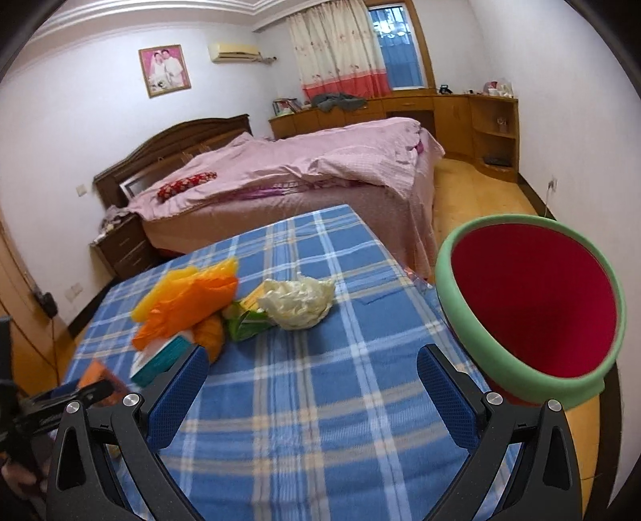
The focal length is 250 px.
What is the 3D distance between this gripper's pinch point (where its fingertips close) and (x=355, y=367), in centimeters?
7.1

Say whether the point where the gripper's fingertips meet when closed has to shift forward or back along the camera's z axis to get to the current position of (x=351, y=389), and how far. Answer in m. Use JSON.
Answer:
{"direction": "forward", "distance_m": 0.038}

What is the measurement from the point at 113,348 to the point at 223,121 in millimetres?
2936

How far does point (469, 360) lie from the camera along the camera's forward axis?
15.4 cm

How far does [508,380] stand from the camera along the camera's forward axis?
12.5 cm

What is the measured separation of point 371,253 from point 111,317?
1.508 feet

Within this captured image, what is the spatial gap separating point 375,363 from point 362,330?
1.40 inches

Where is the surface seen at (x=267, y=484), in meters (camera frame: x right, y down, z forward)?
(-0.032, 0.140, 0.118)

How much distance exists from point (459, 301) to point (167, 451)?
0.275 meters

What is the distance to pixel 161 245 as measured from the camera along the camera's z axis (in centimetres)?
154.7

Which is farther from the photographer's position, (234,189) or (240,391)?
(234,189)

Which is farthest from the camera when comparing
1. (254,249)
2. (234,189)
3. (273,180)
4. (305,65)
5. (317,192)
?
(305,65)

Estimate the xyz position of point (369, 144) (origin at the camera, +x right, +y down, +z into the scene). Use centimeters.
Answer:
(23.0, -54.8, 92.7)

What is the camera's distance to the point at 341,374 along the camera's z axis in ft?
0.591

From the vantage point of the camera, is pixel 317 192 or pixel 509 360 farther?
pixel 317 192

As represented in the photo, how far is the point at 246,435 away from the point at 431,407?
5.28 inches

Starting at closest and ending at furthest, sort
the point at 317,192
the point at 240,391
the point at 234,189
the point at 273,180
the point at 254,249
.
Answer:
the point at 240,391, the point at 254,249, the point at 317,192, the point at 273,180, the point at 234,189

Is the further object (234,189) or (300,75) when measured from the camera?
(300,75)

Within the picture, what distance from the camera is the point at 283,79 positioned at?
2.896m

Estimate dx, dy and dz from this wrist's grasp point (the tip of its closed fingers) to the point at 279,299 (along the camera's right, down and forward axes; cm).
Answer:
(-3.0, -1.6, 6.9)

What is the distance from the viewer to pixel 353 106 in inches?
99.79

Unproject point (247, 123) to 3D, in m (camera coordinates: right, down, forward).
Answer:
(-0.873, -1.954, 2.705)

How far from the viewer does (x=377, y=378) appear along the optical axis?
16.9 centimetres

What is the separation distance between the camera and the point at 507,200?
140.1cm

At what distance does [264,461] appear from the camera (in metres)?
0.133

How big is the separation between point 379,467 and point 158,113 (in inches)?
110.52

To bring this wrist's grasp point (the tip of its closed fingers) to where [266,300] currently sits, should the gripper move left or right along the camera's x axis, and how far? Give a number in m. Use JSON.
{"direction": "left", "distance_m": 0.041}
